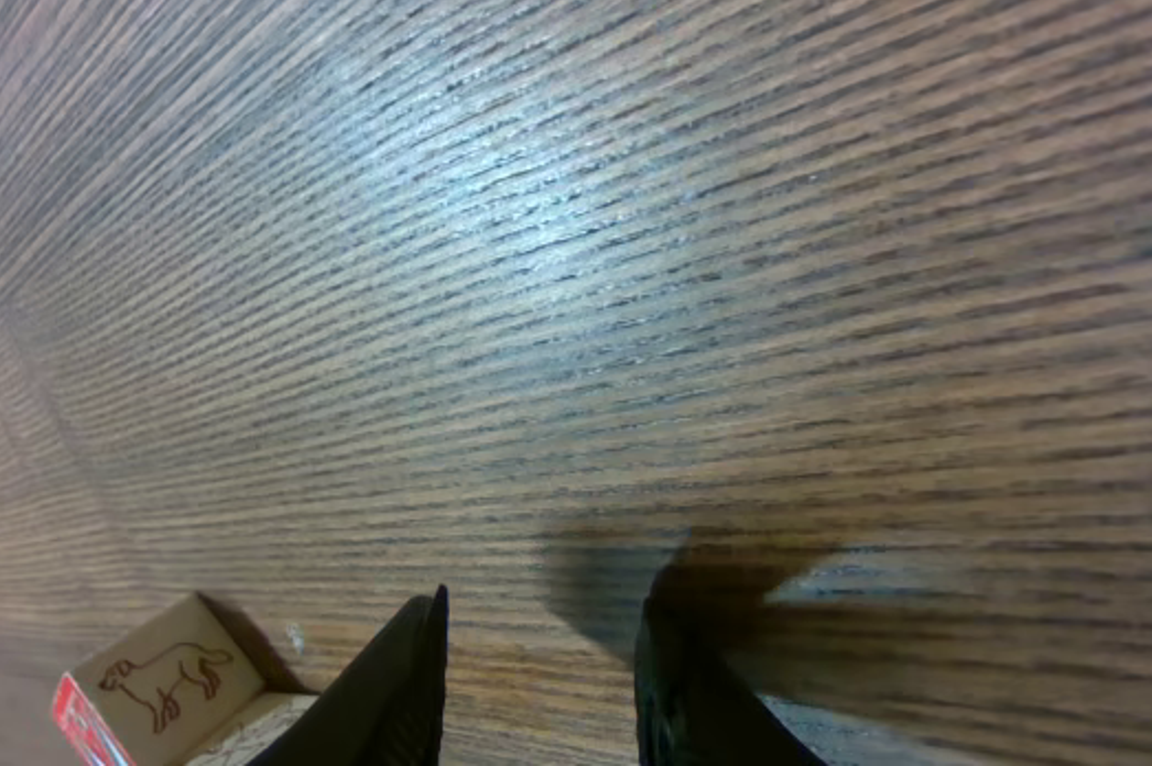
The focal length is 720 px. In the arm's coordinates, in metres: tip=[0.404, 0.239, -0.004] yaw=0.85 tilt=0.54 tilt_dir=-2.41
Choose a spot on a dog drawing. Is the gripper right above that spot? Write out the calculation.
Dog drawing: at (150, 679)
Going straight down, the gripper lands at: (573, 593)
Error right in the picture ≈ -0.091 m
Error up in the picture ≈ -0.049 m
Picture right, in the arm's axes = (cos(yaw), sin(yaw)) = (cos(0.85), sin(0.85)) = (0.660, 0.751)
Picture up, in the arm's axes = (-sin(yaw), cos(yaw)) = (-0.751, 0.660)
Move = error right × picture right + error up × picture up = -0.091 × (0.660, 0.751) + (-0.049) × (-0.751, 0.660) = (-0.023, -0.101) m
Target = tip + move = (0.404, 0.239) + (-0.023, -0.101) = (0.381, 0.138) m
Distance to move = √((-0.023)² + (-0.101)²) = 0.104 m
Lined up (within 0.02 m)? 0.104 ≥ 0.02, so no
